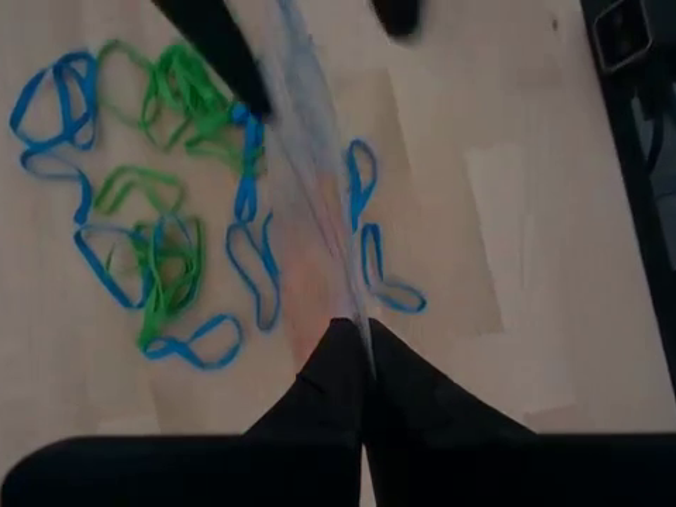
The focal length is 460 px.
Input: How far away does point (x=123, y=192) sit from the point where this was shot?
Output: about 32.2 cm
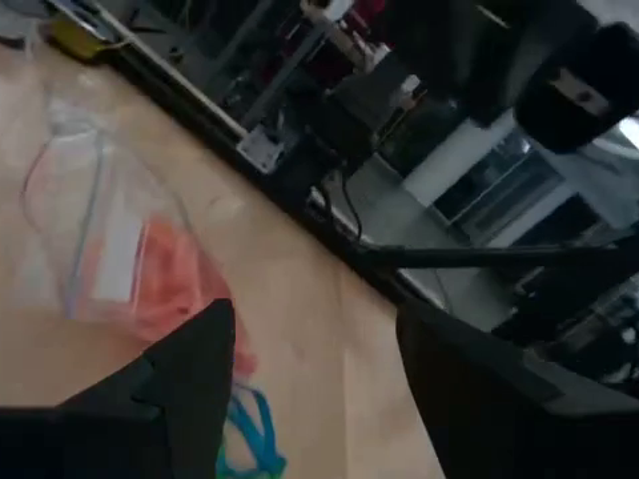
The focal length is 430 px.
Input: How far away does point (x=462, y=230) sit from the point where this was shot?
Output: about 508.4 cm
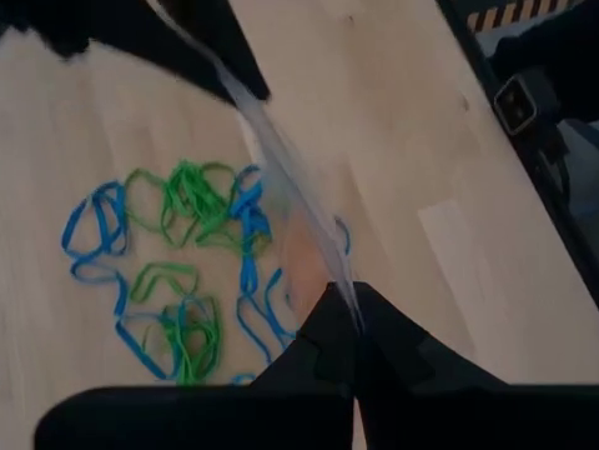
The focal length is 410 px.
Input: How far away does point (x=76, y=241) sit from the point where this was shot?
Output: about 38.4 cm
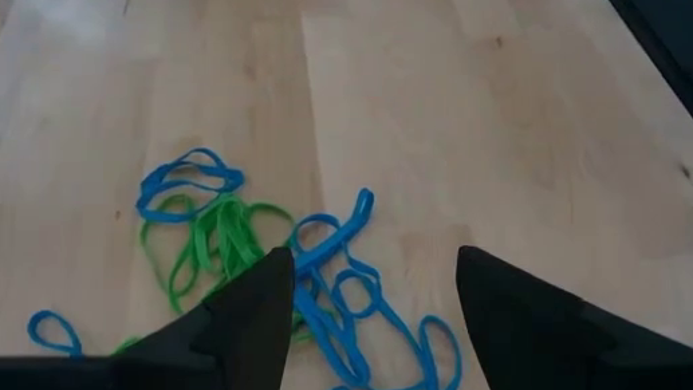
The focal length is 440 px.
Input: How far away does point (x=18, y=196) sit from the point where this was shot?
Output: about 31.7 cm
